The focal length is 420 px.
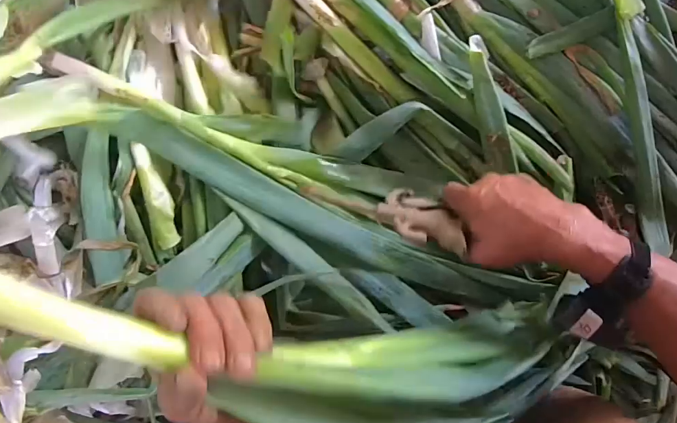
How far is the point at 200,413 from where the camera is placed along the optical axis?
0.782 feet

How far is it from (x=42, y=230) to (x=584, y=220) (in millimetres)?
565

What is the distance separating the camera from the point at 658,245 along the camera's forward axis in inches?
18.25

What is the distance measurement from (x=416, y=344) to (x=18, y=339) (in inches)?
18.06

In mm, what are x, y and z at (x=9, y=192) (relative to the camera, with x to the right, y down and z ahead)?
(-417, -4, 418)

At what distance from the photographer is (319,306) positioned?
58.0 centimetres

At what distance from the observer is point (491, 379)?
294 mm

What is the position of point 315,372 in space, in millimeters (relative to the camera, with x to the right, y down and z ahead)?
(-14, 101, 250)

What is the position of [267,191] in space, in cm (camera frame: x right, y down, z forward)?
(-8.4, -2.2, 49.5)

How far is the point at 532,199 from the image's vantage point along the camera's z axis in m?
0.333

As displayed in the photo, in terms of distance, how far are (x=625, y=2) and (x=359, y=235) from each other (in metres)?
0.487

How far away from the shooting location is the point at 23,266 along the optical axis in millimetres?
418

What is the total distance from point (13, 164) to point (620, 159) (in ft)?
2.684

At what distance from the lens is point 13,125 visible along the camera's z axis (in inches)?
10.56

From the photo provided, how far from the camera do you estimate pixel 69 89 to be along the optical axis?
31.8 centimetres

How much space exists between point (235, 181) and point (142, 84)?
7.07 inches

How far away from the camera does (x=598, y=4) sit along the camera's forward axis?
1.571ft
